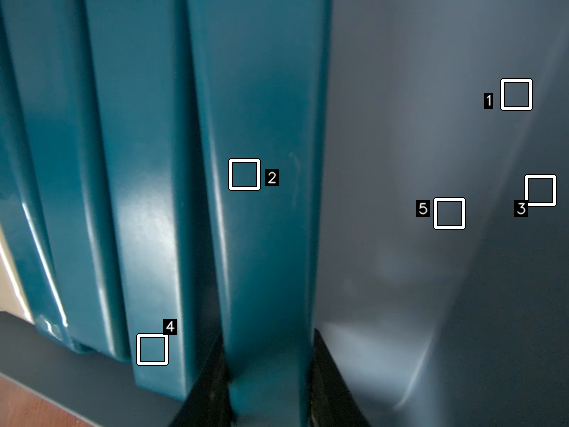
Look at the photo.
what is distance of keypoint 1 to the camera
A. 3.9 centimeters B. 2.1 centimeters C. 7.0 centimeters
C
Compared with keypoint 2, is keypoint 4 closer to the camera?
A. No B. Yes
A
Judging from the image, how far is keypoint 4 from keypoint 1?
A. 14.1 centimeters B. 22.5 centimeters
A
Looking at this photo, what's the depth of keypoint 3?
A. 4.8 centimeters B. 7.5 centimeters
B
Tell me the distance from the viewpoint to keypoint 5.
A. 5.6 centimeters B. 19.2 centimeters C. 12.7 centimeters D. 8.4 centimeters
D
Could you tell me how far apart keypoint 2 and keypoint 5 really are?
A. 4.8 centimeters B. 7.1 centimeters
B
